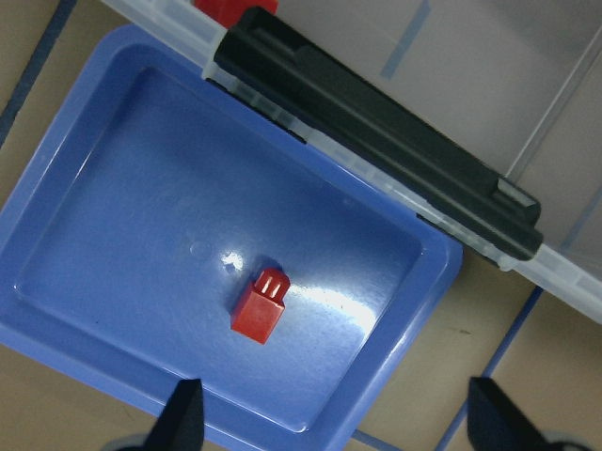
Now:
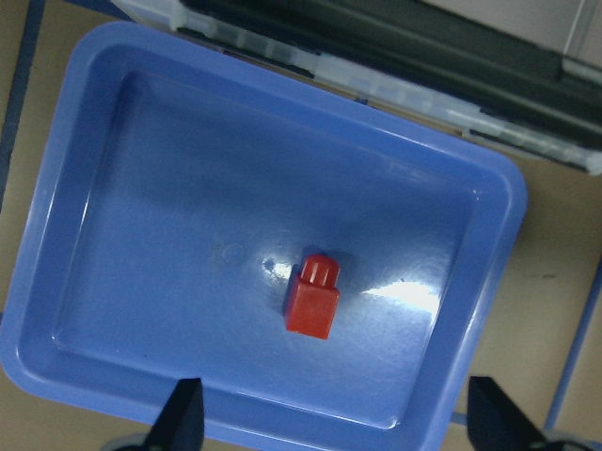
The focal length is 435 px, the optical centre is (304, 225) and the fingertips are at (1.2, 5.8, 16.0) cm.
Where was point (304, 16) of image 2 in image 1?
[308, 101]
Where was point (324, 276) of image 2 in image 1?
[275, 290]
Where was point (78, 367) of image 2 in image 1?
[33, 320]
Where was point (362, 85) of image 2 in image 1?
[342, 159]
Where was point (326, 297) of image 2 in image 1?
[272, 308]
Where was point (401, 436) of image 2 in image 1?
[306, 441]
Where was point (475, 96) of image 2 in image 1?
[424, 192]
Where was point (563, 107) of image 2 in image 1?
[489, 217]
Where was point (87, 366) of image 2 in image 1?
[41, 321]
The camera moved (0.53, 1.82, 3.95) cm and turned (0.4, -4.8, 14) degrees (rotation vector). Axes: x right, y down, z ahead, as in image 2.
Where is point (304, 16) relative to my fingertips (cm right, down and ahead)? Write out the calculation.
Match in image 1: (308, 101)
Lens distortion: small
With the camera's turn undone = (308, 101) rotated by (-0.4, 4.8, -14) degrees = (314, 102)
Disparity in y = 102 - 16 = 86 px
Pixels from centre = 102 - 225 = -123 px
Depth = (focal length · move down - pixels from centre · move ahead) / disparity = (435 · 1.82 - (-123) · 3.95) / 86 = (791.7 - (-485.85)) / 86 = 1277.55 / 86 = 14.9 cm
Right of the camera = (x - centre x) · depth / focal length = (304 - 304) · 14.9 / 435 = 0.0 cm
Down from the camera = (y - centre y) · depth / focal length = (16 - 225) · 14.9 / 435 = -7.2 cm
From the fingertips = (right, down, depth) - fingertips = (0.0, -7.2, 14.9) - (1.2, 5.8, 16.0) = (-1.2, -13.0, -1.1) cm
Between the fingers? no
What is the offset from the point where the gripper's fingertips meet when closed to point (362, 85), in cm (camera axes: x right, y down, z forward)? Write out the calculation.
Match in image 1: (342, 159)
Lens distortion: small
With the camera's turn undone = (342, 159) rotated by (-0.4, 4.8, -14) degrees = (362, 150)
Disparity in y = 150 - 85 = 65 px
Pixels from centre = 150 - 225 = -75 px
Depth = (focal length · move down - pixels from centre · move ahead) / disparity = (435 · 1.82 - (-75) · 3.95) / 65 = (791.7 - (-296.25)) / 65 = 1087.95 / 65 = 16.7 cm
Right of the camera = (x - centre x) · depth / focal length = (362 - 304) · 16.7 / 435 = 2.2 cm
Down from the camera = (y - centre y) · depth / focal length = (85 - 225) · 16.7 / 435 = -5.4 cm
From the fingertips = (right, down, depth) - fingertips = (2.2, -5.4, 16.7) - (1.2, 5.8, 16.0) = (1.0, -11.2, 0.7) cm
Between the fingers? no
